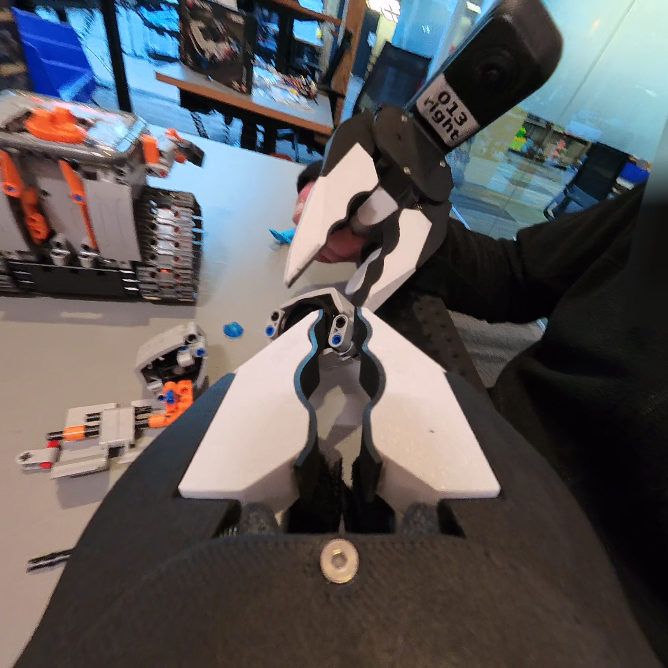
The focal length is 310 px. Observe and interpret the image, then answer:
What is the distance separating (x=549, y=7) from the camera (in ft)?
9.361

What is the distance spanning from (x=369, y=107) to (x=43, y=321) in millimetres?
2516

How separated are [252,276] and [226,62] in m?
1.610

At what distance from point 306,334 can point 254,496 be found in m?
0.059

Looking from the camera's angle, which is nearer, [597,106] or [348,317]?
[348,317]

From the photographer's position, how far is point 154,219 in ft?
0.820

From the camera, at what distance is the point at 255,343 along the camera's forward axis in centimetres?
27.1

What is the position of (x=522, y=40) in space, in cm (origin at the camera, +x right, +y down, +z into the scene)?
(9.1, -14.1, 15.3)

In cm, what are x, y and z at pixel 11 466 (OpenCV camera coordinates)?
(-16.9, 7.0, 16.6)

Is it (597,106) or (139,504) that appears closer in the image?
(139,504)

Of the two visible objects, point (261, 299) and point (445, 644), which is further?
point (261, 299)

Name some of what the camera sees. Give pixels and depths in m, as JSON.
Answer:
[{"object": "small blue stud", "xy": [232, 330], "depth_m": 0.266}, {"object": "small grey brick assembly", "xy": [341, 330], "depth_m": 0.142}]

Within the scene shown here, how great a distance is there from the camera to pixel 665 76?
2374mm

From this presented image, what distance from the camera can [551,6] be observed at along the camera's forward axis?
9.427ft

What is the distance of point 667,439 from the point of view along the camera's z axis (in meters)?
0.191

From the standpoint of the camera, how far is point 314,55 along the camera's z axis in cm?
395.3

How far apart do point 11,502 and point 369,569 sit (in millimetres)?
203

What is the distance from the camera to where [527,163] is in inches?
155.86
